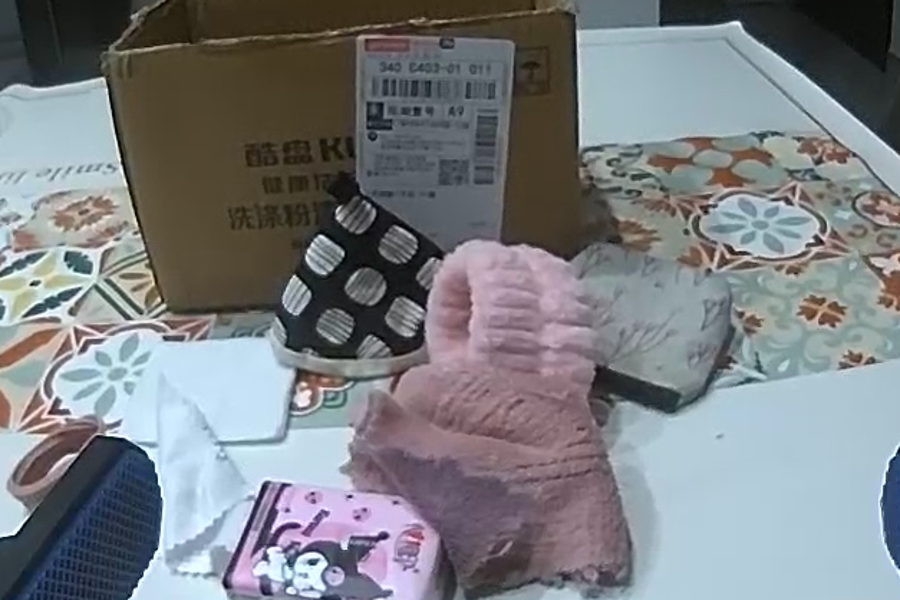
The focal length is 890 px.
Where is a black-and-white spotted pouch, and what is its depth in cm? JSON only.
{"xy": [349, 317], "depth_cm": 39.9}
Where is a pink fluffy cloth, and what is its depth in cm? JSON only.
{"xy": [485, 434], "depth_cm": 32.1}
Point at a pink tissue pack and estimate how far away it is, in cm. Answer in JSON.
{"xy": [326, 563], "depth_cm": 27.0}
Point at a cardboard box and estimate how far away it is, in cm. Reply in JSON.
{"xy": [230, 83], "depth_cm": 40.3}
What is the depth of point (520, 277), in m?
0.35
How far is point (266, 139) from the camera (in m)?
0.42
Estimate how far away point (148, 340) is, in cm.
43.7
